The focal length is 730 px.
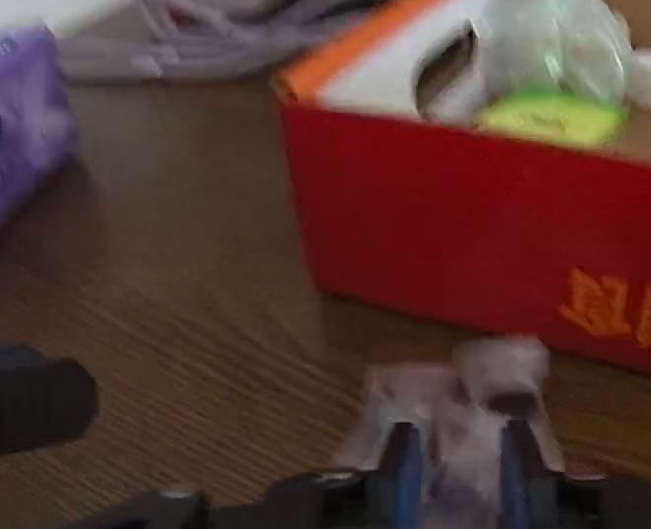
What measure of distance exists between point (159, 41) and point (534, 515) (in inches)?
17.86

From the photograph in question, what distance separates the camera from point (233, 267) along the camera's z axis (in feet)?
0.866

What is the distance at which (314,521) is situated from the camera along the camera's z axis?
0.275 ft

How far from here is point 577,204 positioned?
171mm

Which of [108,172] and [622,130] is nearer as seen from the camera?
[622,130]

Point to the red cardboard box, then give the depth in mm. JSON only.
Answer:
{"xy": [459, 238], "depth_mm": 198}

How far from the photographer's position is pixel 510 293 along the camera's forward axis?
20.0cm

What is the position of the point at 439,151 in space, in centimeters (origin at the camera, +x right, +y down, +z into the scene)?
(2.9, -2.9, 18.3)

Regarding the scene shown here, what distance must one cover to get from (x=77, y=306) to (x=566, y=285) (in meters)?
0.171

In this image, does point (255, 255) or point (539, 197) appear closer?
point (539, 197)

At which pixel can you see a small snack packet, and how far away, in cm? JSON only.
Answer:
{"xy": [459, 504], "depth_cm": 16.2}

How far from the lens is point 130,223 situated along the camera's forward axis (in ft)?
0.979

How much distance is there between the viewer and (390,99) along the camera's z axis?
0.844ft

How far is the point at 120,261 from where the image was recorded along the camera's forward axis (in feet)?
0.910

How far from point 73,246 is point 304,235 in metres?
0.116

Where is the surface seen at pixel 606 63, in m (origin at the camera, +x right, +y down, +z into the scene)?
(0.116, -0.086, 0.284)

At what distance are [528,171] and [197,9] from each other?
0.342 meters

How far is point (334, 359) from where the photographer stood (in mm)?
219

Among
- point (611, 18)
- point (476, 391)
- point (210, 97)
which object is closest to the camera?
point (476, 391)
